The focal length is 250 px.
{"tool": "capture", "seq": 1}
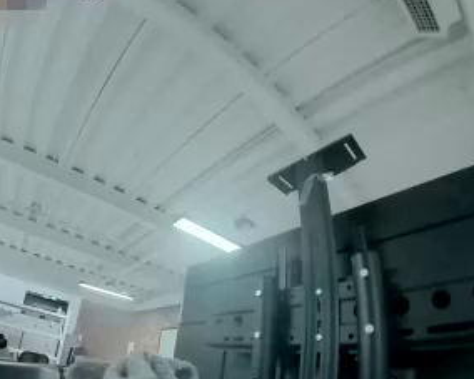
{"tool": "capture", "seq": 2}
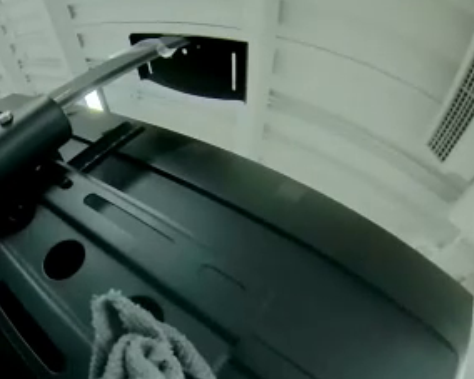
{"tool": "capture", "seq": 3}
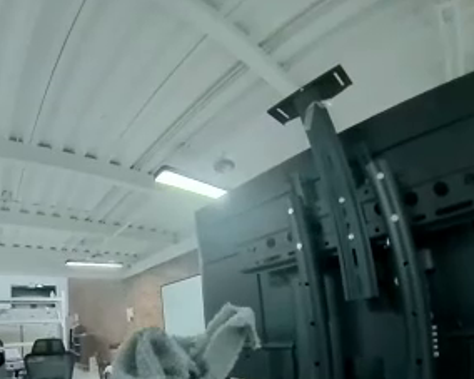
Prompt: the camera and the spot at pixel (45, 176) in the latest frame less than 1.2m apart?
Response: no

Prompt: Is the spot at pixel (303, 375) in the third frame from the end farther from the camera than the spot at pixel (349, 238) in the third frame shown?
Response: no

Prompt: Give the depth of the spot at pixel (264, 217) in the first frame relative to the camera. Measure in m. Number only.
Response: 2.86

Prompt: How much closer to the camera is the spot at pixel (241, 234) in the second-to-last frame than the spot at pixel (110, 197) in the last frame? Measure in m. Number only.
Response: 2.82

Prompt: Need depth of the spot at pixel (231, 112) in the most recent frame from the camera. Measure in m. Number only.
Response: 2.36

